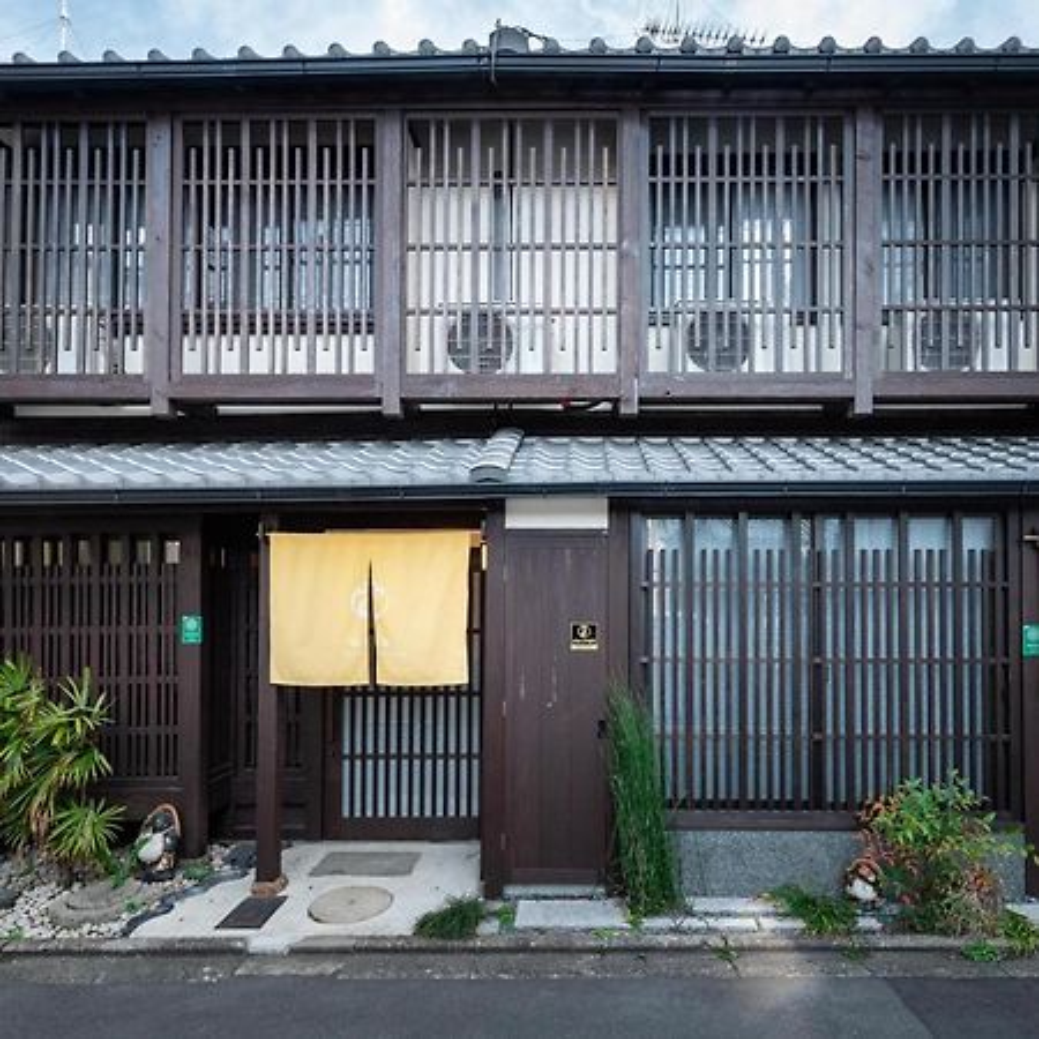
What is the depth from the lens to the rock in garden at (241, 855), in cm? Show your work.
Edges: (226, 856), (256, 856)
True size parallel to the image plane ≈ 28.2 cm
Apparent size = 256 − 226 = 30 px
Focal length ≈ 730 px
Distance from the camera = focal length × true size ÷ apparent size = 730 × 28.2 ÷ 30 = 686.2 cm
